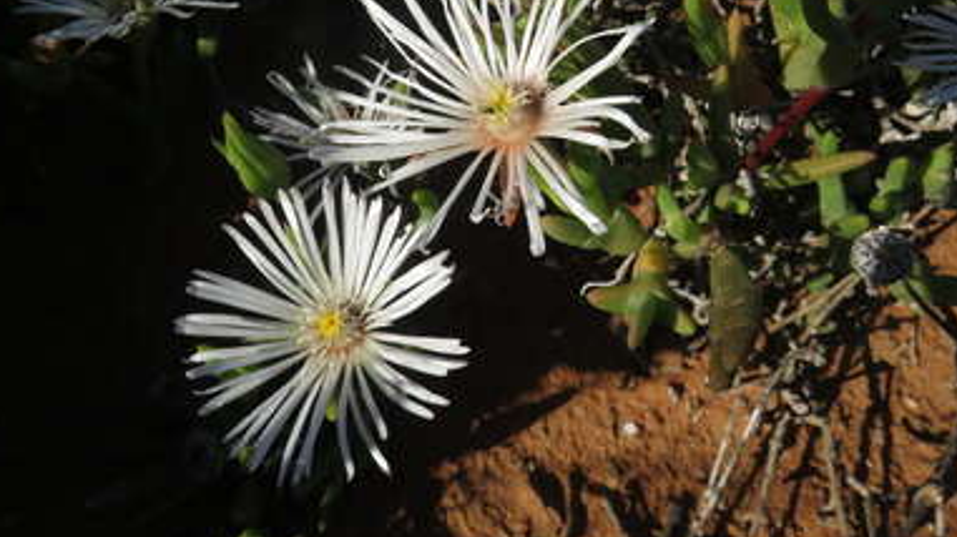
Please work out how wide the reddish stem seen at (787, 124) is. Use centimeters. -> 0.2cm
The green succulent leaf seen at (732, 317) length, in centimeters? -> 1.7cm
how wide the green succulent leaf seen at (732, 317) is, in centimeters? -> 0.7cm
